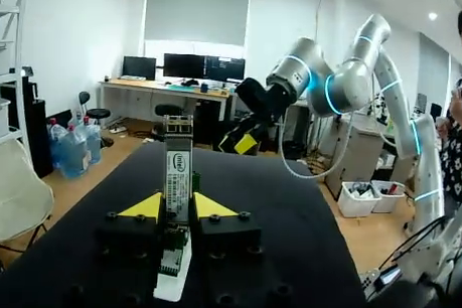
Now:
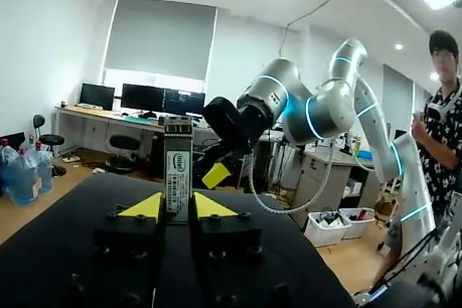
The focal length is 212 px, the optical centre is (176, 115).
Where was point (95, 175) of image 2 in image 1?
[145, 145]
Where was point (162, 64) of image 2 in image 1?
[201, 33]
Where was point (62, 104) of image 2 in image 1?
[106, 78]
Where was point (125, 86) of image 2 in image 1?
[166, 55]
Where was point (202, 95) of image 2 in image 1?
[242, 61]
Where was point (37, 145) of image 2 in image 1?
[85, 120]
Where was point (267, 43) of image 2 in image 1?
[302, 7]
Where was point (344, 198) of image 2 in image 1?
[377, 170]
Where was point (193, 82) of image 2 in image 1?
[233, 48]
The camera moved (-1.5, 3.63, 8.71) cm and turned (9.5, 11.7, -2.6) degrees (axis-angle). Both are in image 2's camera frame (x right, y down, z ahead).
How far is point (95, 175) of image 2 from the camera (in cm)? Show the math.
Same point in image 1: (145, 145)
Lens distortion: too large to triangulate
Estimated depth ≈ 70.5 cm
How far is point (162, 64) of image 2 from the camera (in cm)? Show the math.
Same point in image 1: (201, 33)
Lens distortion: too large to triangulate
Estimated depth ≈ 313.0 cm
